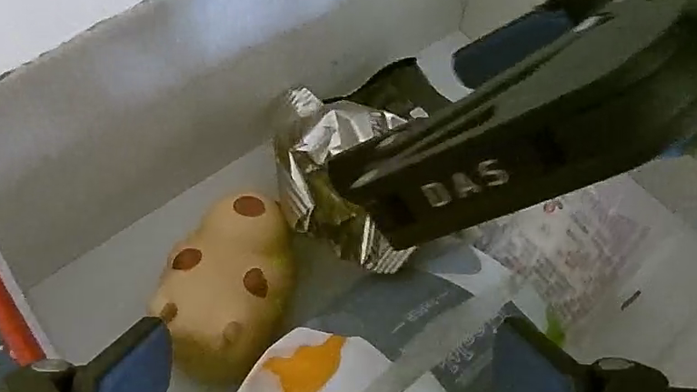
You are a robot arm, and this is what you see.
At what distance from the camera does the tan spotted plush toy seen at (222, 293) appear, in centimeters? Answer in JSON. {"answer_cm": 23.1}
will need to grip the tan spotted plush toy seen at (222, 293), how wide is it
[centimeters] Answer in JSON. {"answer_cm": 4.4}
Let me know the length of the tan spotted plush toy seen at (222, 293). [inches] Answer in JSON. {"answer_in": 2.8}
